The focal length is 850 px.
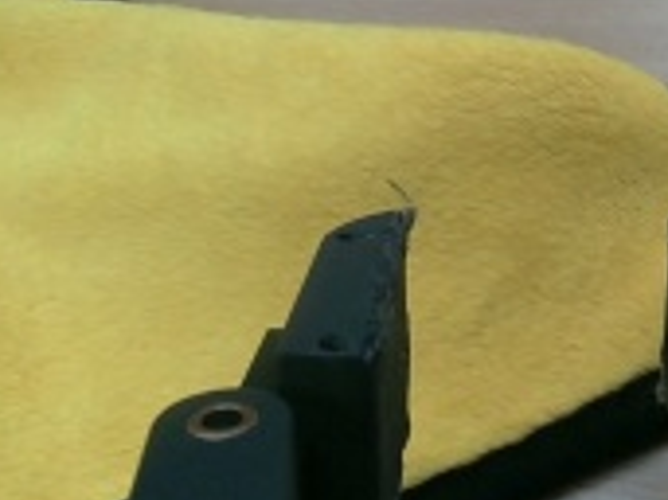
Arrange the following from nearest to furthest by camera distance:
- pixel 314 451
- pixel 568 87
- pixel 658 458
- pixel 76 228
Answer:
pixel 314 451, pixel 658 458, pixel 568 87, pixel 76 228

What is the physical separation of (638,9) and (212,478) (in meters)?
0.164

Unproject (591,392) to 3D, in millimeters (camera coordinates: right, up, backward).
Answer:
(45, -25, -142)

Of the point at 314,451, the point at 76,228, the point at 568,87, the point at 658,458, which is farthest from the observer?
the point at 76,228

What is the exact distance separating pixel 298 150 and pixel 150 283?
40 mm

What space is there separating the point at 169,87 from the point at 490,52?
75mm

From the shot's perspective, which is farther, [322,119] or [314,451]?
[322,119]

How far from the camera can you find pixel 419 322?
158mm

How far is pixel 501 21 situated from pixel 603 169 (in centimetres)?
5.7

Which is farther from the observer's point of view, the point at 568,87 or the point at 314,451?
the point at 568,87

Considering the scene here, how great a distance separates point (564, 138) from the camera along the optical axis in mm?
162

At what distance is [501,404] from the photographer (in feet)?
0.481

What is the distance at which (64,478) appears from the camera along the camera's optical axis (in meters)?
0.154

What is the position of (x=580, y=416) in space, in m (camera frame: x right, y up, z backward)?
(0.042, -0.028, -0.141)

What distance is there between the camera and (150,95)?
7.97 inches

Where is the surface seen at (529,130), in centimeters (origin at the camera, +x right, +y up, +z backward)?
(3.9, 2.4, -16.4)

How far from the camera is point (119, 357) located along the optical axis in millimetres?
173

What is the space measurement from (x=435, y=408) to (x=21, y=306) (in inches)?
3.53

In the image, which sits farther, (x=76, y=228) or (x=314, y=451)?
(x=76, y=228)

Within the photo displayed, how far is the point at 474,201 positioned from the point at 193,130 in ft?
0.217

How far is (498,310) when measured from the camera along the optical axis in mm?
154

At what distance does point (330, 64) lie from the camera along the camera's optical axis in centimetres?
18.6

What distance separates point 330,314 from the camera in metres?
0.081
